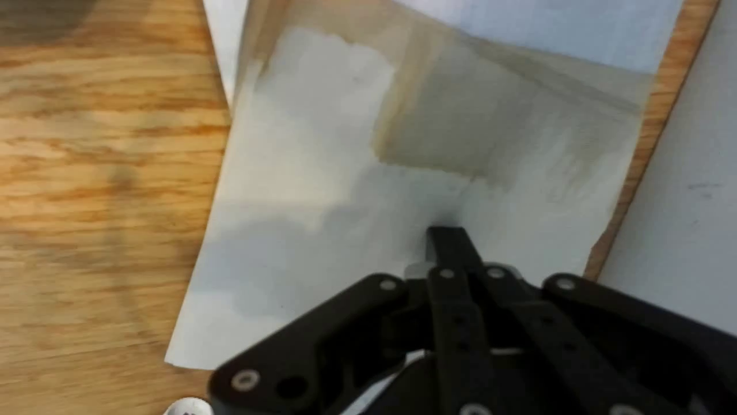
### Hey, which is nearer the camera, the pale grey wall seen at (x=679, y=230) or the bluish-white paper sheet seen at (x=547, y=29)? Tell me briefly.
The bluish-white paper sheet sits closer.

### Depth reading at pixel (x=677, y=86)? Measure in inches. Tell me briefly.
Roughly 6.8 inches.

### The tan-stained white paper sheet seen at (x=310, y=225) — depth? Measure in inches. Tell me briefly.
The depth is 6.2 inches.

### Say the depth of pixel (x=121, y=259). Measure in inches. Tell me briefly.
5.8 inches or so.

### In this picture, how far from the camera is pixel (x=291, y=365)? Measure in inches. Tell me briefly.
Pixel (x=291, y=365) sits about 3.5 inches away.

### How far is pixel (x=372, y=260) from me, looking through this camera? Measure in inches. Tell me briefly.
Estimated at 6.8 inches.

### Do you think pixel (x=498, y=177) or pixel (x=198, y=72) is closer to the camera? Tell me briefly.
Going with pixel (x=198, y=72).

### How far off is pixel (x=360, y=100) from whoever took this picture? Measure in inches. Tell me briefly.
5.4 inches.

